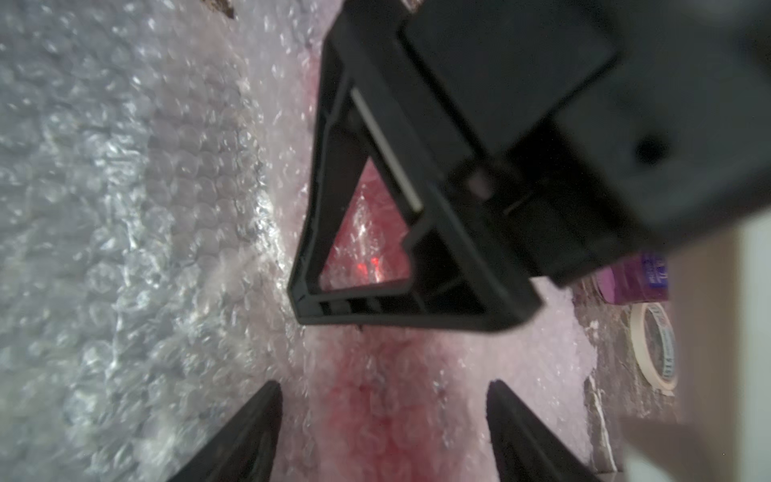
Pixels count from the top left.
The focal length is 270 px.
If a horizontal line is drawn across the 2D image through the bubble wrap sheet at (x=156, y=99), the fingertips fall below it.
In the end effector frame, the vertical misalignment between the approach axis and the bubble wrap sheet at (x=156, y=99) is 8.7cm up.
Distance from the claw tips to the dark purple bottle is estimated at 27.4cm.
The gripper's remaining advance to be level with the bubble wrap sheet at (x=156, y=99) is 7.0cm.
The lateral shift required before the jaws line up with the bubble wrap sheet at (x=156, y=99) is 10.2cm left.
